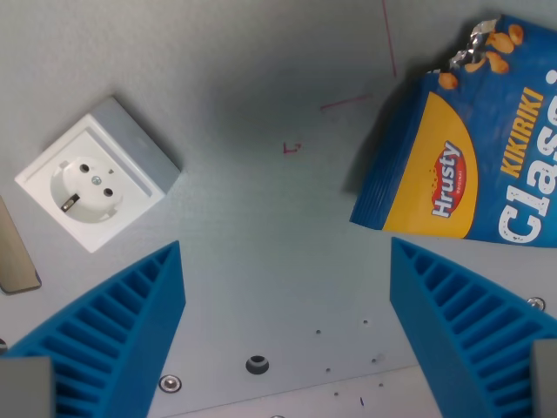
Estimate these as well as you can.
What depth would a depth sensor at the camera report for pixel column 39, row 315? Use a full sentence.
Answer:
The depth of pixel column 39, row 315 is 39.4 centimetres.
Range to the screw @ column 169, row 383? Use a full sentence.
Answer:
Relative to the camera, the screw @ column 169, row 383 sits at a depth of 41.9 centimetres.
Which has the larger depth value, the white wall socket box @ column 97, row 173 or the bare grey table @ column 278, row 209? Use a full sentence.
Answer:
In terms of distance to the camera, between the white wall socket box @ column 97, row 173 and the bare grey table @ column 278, row 209 the larger belongs to the bare grey table.
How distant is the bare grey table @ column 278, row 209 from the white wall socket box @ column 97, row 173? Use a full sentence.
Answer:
The straight-line distance between the white wall socket box @ column 97, row 173 and the bare grey table @ column 278, row 209 is 11.9 centimetres.
